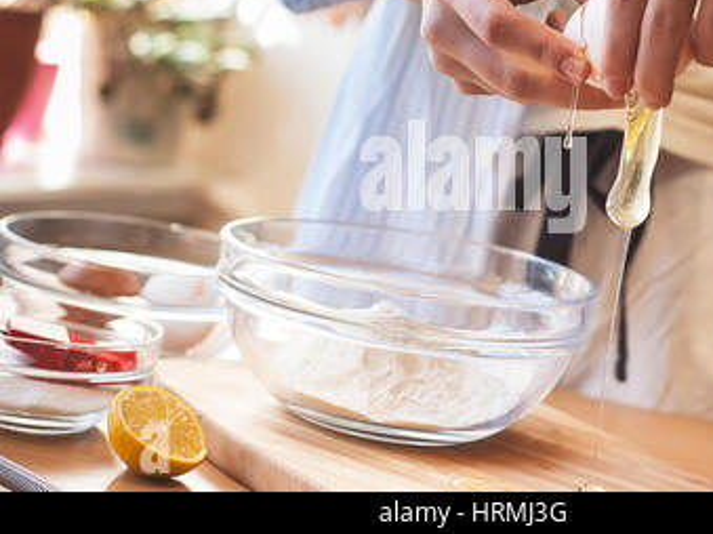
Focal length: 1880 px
What's your best estimate of how long the small glass bowl at (400, 326) is?
Answer:
20.1 cm
camera to the small glass bowl at (400, 326) distance pls
Answer:
105.0 cm
What's the straight distance from the small glass bowl at (400, 326) over to the wooden cutting board at (404, 469)?
Answer:
8.1 cm
Say the depth of the wooden cutting board.
Answer:
102.2 cm
How much distance separates the camera from the halved lemon?
Answer:
98.0 cm
